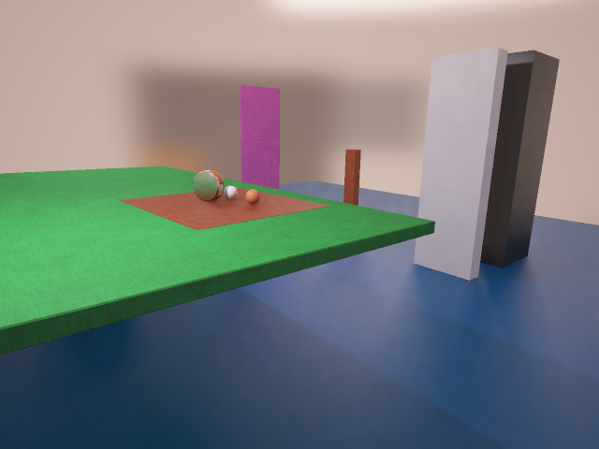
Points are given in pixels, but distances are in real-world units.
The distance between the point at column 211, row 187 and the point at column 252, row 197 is 12 cm.
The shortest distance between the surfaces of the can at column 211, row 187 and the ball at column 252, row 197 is 7 cm.
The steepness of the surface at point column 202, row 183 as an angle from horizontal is 90°.
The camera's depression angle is 14°.
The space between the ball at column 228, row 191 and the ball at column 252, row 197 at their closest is 5 cm.
